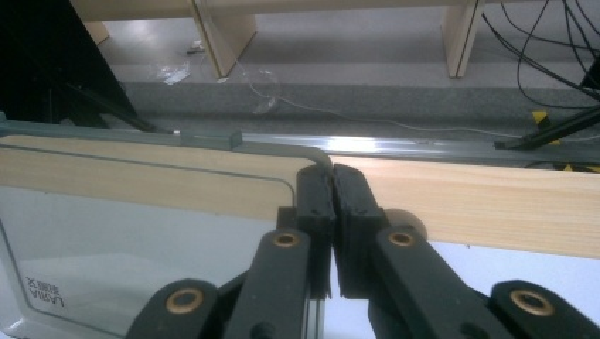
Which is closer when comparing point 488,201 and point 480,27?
point 488,201

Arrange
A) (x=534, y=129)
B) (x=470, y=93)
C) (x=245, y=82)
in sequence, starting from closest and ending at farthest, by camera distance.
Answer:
1. (x=534, y=129)
2. (x=470, y=93)
3. (x=245, y=82)

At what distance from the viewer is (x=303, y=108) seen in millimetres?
1458

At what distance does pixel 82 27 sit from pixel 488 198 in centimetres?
132.9

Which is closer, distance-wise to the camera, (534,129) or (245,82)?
(534,129)

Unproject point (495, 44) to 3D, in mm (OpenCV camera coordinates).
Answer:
(1025, -656, 1595)

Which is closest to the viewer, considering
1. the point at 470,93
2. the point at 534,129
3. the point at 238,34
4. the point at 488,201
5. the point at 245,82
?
the point at 488,201

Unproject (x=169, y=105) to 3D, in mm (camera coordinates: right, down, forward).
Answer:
(-685, -339, 1609)

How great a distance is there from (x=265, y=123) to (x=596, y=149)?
1.252 meters

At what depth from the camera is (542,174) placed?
0.915 feet

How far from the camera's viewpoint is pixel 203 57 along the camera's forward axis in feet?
6.253

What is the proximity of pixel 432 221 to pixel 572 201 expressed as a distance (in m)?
0.117

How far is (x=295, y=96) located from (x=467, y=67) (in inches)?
33.95

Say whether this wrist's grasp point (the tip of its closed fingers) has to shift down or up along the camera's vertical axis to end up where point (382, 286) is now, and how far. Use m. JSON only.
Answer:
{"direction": "down", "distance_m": 0.019}

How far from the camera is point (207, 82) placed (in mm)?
1704

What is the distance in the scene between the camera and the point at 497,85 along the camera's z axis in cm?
138.6

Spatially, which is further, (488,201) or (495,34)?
(495,34)

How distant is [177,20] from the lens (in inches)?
93.14

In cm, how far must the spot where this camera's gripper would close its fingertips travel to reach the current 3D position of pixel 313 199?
2.8

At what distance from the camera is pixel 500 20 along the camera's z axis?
1.733 metres

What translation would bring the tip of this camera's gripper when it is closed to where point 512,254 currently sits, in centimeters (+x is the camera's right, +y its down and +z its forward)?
(14.1, 5.3, 10.2)

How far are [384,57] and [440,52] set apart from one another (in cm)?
29.6

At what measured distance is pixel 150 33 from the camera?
2276mm

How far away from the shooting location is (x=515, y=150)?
1.110 m

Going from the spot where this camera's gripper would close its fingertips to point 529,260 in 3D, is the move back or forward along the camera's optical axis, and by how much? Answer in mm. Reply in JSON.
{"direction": "forward", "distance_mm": 97}

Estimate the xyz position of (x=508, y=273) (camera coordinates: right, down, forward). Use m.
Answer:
(0.141, 0.070, 0.206)

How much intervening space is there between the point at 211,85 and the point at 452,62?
1229mm
